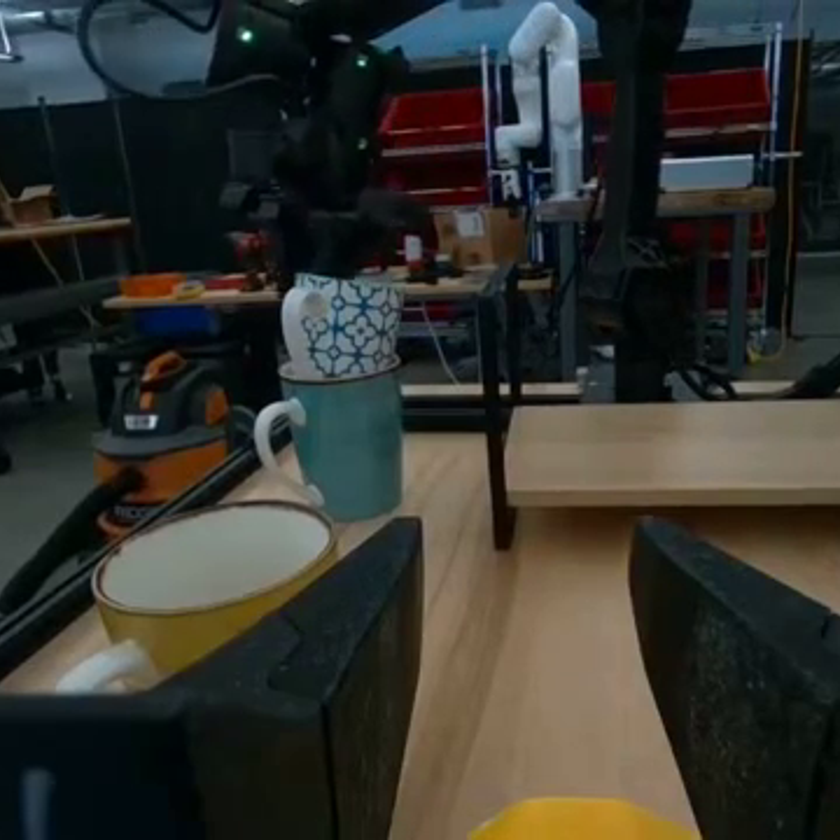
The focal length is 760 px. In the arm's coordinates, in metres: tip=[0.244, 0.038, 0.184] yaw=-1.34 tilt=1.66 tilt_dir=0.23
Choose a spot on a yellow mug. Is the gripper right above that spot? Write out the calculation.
Yellow mug: pixel (199, 575)
Spot straight below the gripper: below the picture
Error right in the picture: about -0.119 m
Error up in the picture: about 0.165 m
Picture right, in the arm's axes = (cos(yaw), sin(yaw)) = (cos(-1.34), sin(-1.34)) = (0.229, -0.973)
Picture up, in the arm's axes = (-sin(yaw), cos(yaw)) = (0.973, 0.229)
Move = error right * picture right + error up * picture up = -0.119 * (0.229, -0.973) + 0.165 * (0.973, 0.229) = (0.133, 0.154) m
New position = tip + move = (0.244, 0.038) + (0.133, 0.154) = (0.377, 0.192) m
Distance to move = sqrt(0.133^2 + 0.154^2) = 0.203 m
Lined up (within 0.02 m)? 0.203 >= 0.02, so no
